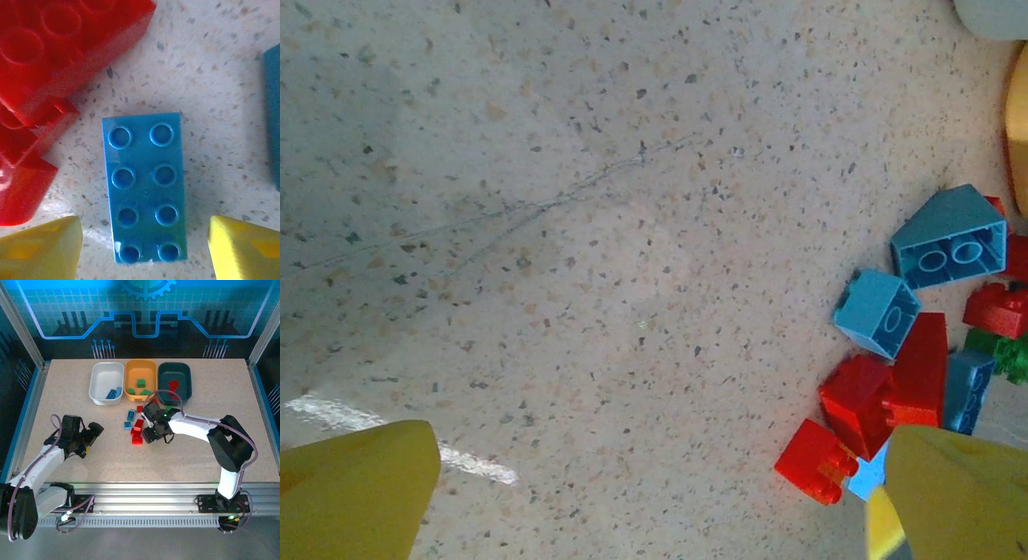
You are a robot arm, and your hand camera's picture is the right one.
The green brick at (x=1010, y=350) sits 13.8 in from the gripper's fingertips.
